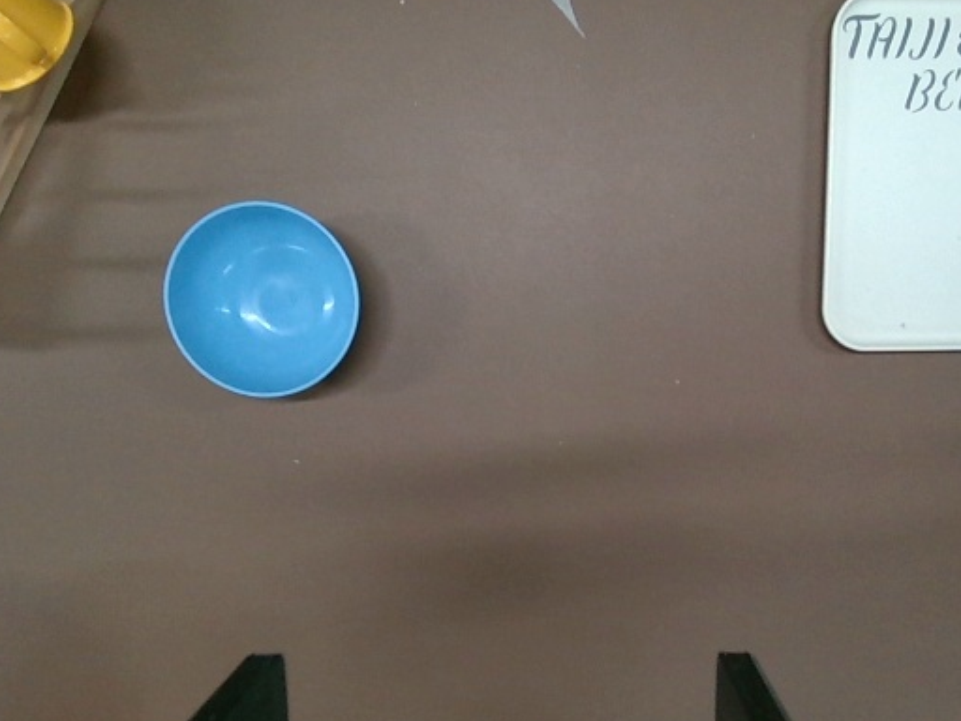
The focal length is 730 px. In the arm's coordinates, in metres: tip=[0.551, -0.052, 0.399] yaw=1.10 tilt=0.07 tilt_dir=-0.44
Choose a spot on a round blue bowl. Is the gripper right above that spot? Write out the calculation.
Round blue bowl: pixel (263, 295)
Going straight down, the gripper lands at: (535, 394)
Gap right in the image ≈ -0.198 m
Gap up in the image ≈ 0.079 m
Image right, in the arm's axes = (cos(yaw), sin(yaw)) = (cos(1.10), sin(1.10)) = (0.454, 0.891)
Image up, in the arm's axes = (-sin(yaw), cos(yaw)) = (-0.891, 0.454)
Move = gap right · image right + gap up · image up = -0.198 · (0.454, 0.891) + 0.079 · (-0.891, 0.454) = (-0.160, -0.141) m
Target = tip + move = (0.551, -0.052) + (-0.160, -0.141) = (0.391, -0.193) m
Distance to move = √((-0.160)² + (-0.141)²) = 0.213 m
Lined up (within 0.02 m)? 0.213 ≥ 0.02, so no
